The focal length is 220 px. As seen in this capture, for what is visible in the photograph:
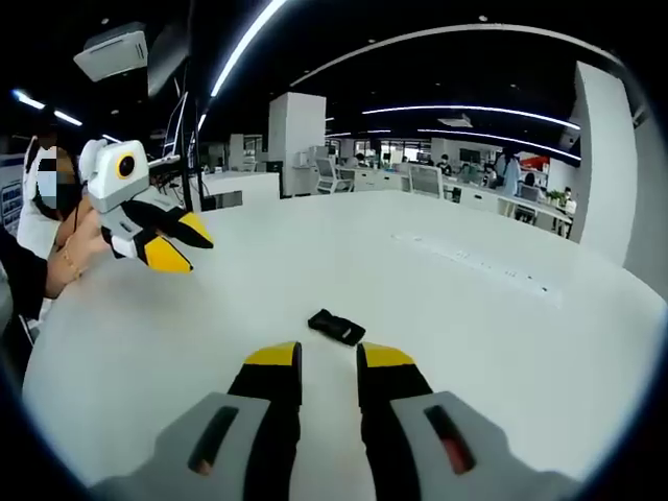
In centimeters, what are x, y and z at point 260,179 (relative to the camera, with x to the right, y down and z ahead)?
(-69.7, -60.4, 183.6)

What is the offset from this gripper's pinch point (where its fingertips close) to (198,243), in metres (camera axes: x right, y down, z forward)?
(-0.153, -0.056, 0.062)

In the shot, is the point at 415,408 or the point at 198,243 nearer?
the point at 415,408

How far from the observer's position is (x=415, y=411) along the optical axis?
0.197ft

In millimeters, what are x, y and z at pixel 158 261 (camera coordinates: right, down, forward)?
(-172, 17, 155)

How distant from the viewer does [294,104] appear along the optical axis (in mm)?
3502

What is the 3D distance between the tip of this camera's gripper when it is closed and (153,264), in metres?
0.20

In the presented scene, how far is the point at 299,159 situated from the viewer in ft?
12.45

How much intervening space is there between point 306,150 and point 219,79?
222.8 centimetres

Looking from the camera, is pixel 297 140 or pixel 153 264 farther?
pixel 297 140

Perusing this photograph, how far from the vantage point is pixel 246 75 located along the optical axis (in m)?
2.69

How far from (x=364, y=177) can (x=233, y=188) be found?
1673mm

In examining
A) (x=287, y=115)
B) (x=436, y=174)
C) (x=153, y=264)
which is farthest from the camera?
(x=287, y=115)

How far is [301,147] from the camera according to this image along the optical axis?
3.84 m

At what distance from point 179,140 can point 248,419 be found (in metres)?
0.83

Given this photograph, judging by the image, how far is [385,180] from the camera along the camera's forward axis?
246.1 cm

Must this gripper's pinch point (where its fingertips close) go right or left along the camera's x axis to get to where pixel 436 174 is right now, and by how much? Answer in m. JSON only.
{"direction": "right", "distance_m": 0.987}

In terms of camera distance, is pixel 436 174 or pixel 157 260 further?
pixel 436 174

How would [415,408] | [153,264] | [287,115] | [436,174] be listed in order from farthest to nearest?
[287,115] > [436,174] > [153,264] > [415,408]

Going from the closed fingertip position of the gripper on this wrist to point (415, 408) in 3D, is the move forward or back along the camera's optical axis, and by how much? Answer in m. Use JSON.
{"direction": "back", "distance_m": 0.065}

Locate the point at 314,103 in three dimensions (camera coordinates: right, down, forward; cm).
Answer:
(-43.4, -289.3, 372.6)

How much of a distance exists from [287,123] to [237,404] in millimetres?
4296

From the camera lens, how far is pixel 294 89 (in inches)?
136.28

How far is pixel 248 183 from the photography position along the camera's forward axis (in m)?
1.79

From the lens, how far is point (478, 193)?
1739 mm

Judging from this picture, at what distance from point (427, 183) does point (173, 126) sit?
2.13 m

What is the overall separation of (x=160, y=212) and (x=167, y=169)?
62.3 centimetres
